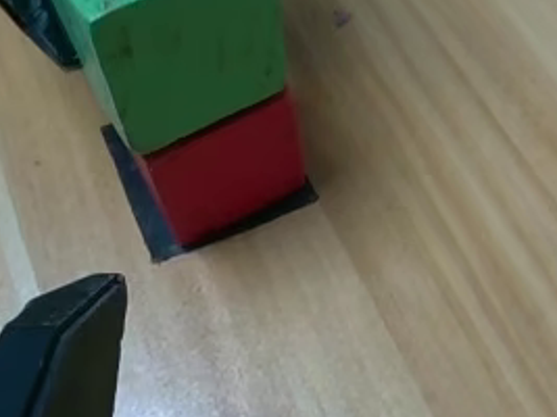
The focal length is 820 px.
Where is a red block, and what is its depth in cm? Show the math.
Pixel: (234, 167)
Opposite edges: (158, 203), (298, 139)
Size in the image = √((298 - 158)² + (203 - 139)²) = 154 px
Real size ≈ 3.9 cm
Depth = focal length · real size / size in the image = 820 · 3.9 / 154 = 20.8 cm
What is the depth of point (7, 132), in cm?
25.0
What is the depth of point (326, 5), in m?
0.264
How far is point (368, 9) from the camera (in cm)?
26.1
